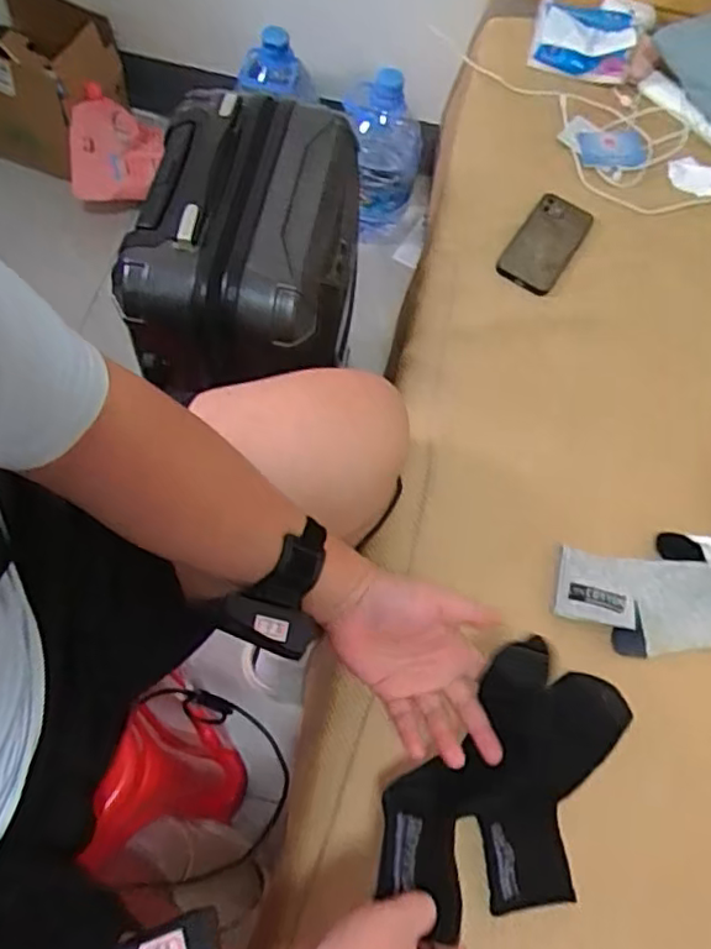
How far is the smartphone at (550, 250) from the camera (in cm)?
90.0
